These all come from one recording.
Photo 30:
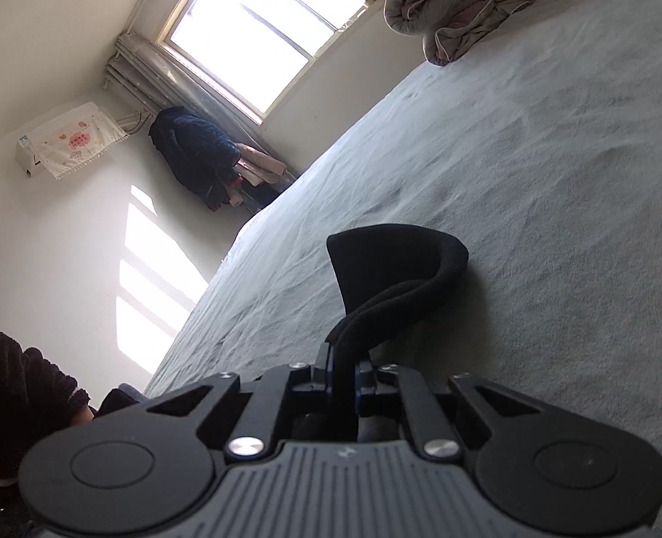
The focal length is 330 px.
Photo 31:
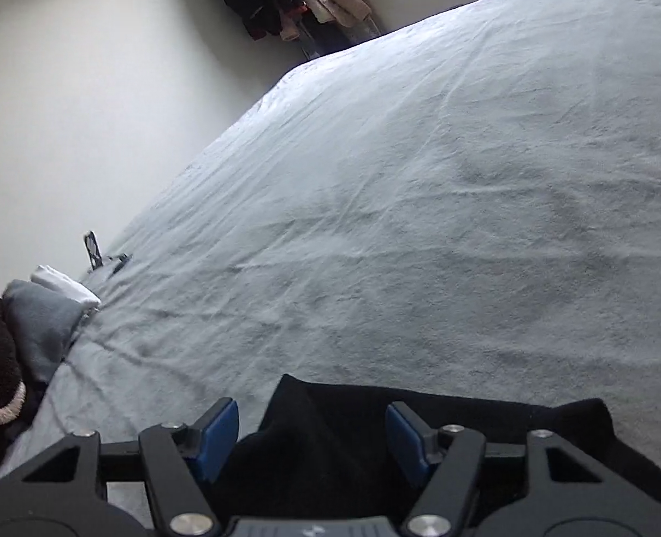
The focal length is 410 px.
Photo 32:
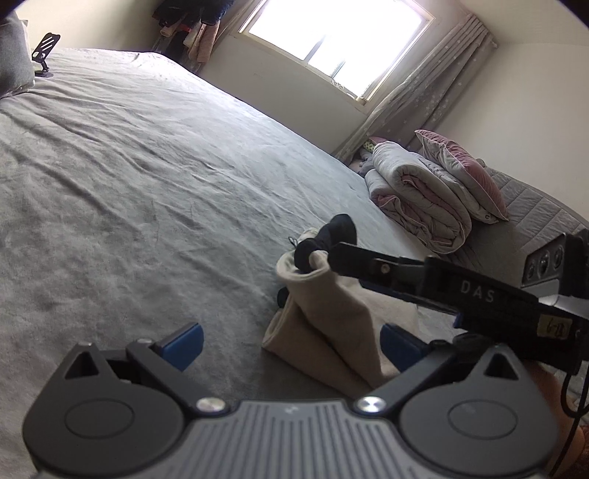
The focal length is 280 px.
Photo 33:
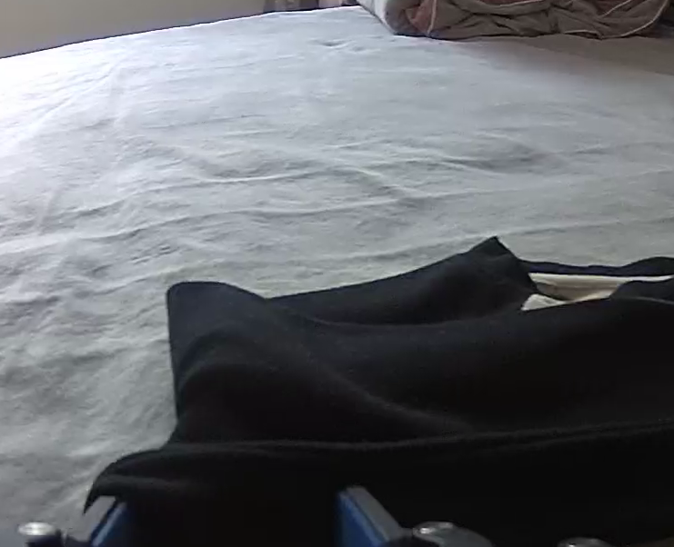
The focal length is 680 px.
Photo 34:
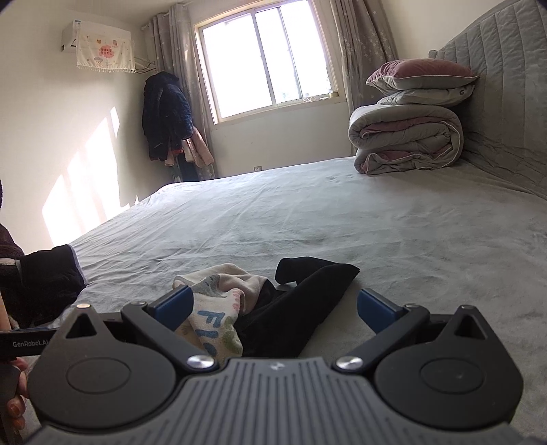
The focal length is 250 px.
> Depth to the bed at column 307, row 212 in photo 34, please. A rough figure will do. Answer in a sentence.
It's roughly 0.7 m from the lens.
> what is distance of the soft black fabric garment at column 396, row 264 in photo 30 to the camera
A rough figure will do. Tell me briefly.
Roughly 0.2 m.
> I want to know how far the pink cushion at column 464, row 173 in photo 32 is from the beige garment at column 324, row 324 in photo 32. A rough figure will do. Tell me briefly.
Somewhere around 1.1 m.
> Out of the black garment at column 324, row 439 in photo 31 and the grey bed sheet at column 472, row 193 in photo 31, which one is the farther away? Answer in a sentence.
That's the grey bed sheet.
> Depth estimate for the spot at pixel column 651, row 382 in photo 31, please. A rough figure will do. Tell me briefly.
Roughly 0.1 m.
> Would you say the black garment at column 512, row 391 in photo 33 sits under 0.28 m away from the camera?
yes
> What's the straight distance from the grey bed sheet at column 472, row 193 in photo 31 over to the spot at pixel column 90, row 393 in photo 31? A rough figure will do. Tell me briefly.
Somewhere around 0.4 m.
